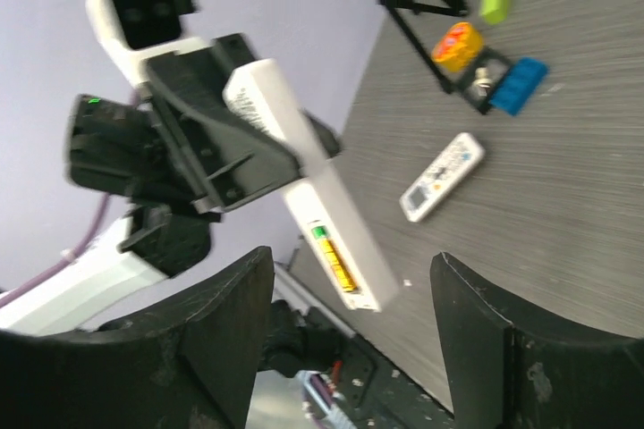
In the image, the sideways direction away from the blue brick near (529, 71) for the gripper is left.
With the camera unmoved, the horizontal direction the face-up remote must move in to be centred is left.
Looking at the image, the blue brick near (529, 71) is positioned relative to the face-up remote in this vertical direction: up.
